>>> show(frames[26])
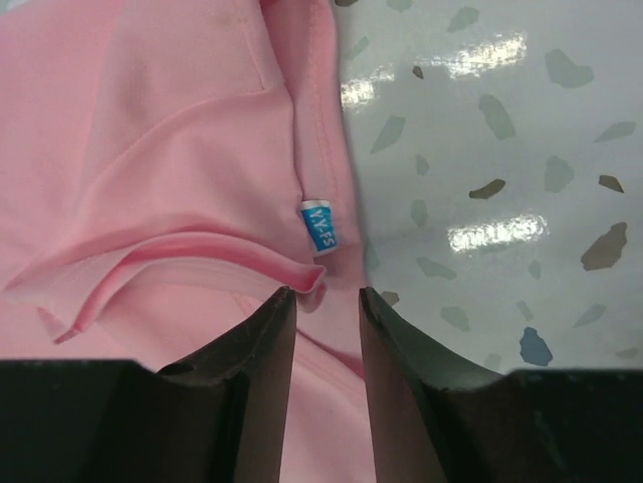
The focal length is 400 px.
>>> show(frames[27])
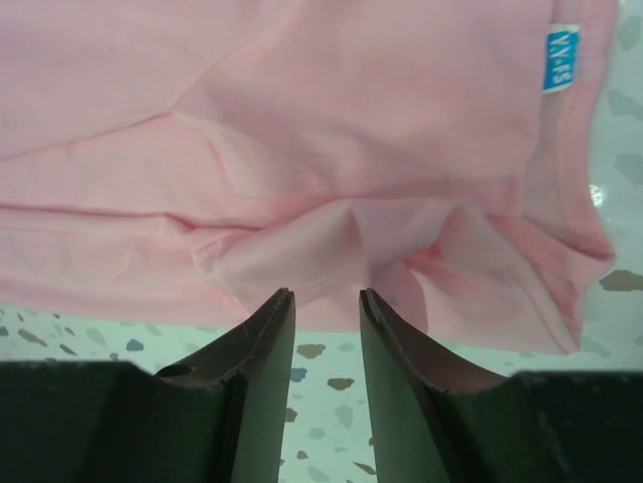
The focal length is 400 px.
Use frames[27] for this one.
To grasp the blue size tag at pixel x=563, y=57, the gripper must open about 1.1 cm.
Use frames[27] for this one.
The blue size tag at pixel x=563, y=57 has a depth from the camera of 15.7 cm.
